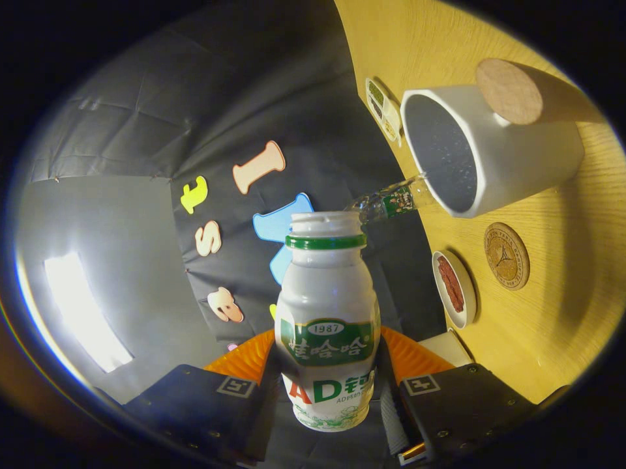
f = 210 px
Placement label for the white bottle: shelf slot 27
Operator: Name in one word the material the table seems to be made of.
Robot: wood
Operator: What distance separates pixel [335, 337] from the camera, in millimetres?
Robot: 85 mm
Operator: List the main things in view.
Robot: white bottle, mug, coaster, small dishes, colorful letters, wooden table
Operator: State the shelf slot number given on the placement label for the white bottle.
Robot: slot 27
Operator: Find the depth of the point near [383, 109]. Report lengths in millimetres.
Robot: 356 mm
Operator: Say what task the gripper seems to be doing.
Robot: holding a white bottle
